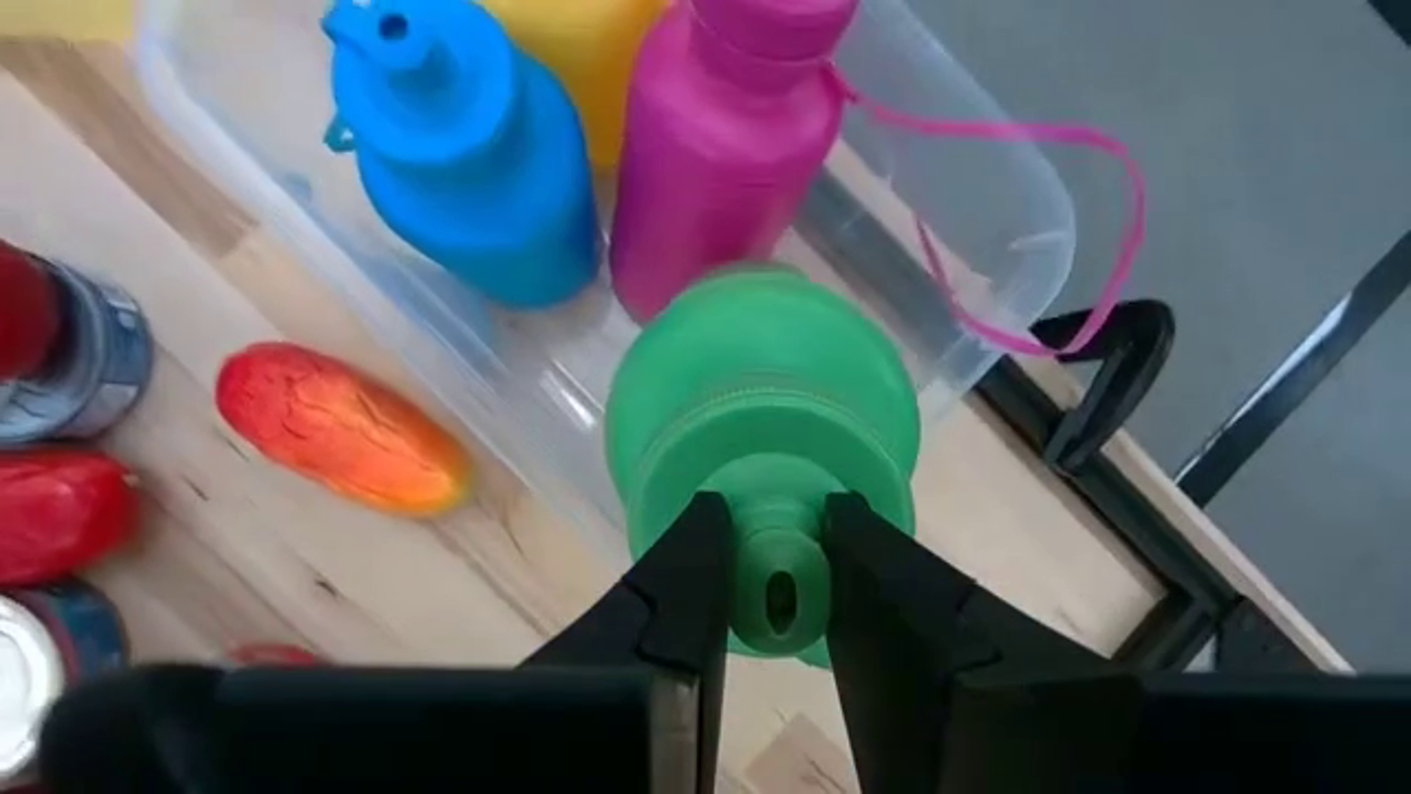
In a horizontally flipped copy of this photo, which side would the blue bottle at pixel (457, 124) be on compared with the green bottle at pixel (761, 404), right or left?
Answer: Right.
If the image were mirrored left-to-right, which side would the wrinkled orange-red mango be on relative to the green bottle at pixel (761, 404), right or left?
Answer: Right.
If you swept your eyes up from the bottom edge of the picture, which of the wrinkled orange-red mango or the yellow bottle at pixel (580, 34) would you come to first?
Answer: The wrinkled orange-red mango.
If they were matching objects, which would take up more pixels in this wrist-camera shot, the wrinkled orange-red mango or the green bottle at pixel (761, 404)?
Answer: The green bottle.
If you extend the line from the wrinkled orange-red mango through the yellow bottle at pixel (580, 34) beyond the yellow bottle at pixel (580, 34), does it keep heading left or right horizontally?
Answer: Right.
